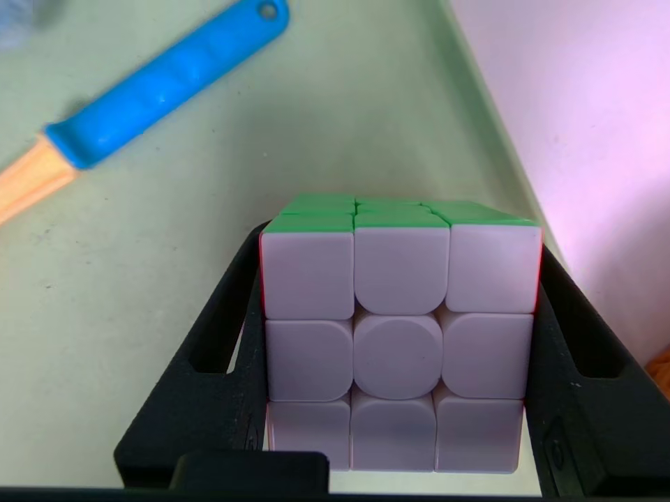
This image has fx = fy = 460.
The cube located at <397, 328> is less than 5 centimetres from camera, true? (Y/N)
N.
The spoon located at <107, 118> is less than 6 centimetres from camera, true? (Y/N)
N.
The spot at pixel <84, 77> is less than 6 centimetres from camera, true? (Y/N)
N.
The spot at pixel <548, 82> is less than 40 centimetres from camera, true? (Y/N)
Y.
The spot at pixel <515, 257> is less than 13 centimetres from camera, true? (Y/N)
Y.
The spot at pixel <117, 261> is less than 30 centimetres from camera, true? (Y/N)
Y.
